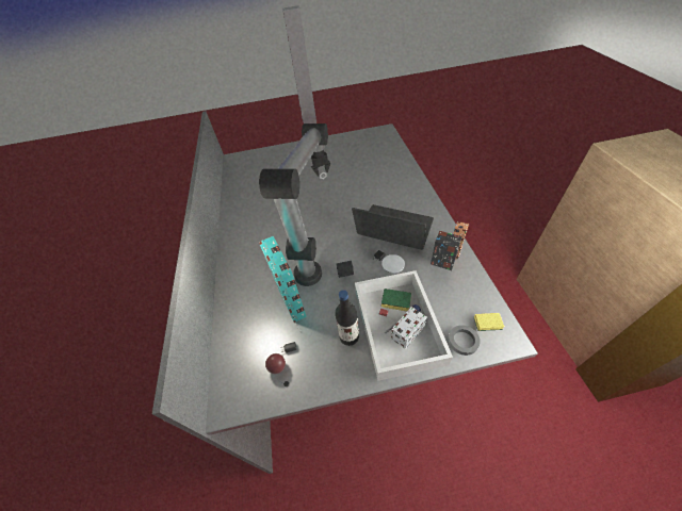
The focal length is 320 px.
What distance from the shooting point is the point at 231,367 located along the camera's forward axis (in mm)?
1219

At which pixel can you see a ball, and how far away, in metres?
(275, 363), 1.144 metres

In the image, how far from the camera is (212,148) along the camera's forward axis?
194.6 cm

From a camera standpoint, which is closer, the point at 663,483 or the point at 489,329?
the point at 489,329

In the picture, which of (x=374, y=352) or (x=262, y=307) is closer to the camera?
(x=374, y=352)

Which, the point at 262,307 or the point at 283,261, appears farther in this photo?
the point at 262,307

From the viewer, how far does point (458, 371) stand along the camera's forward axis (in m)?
1.142

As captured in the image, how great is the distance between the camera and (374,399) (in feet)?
6.475

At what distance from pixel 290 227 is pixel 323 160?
586mm

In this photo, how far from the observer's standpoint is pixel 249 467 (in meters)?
1.798

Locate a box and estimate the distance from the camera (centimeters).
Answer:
(408,327), 117.7 centimeters

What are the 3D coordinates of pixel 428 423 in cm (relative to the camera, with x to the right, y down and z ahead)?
(50.6, 96.6, 186.7)

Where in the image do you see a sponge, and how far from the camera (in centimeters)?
[488, 322], 122.3 centimeters

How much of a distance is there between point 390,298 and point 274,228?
2.408ft

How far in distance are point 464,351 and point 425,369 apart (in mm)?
153

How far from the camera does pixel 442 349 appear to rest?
1.152 metres

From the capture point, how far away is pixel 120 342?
237.6cm

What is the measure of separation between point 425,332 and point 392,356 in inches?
6.34

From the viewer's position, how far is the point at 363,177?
190.3cm

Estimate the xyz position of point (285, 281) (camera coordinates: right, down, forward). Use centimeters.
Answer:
(-19.3, 9.0, 111.7)

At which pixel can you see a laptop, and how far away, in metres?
(393, 226), 1.424 metres
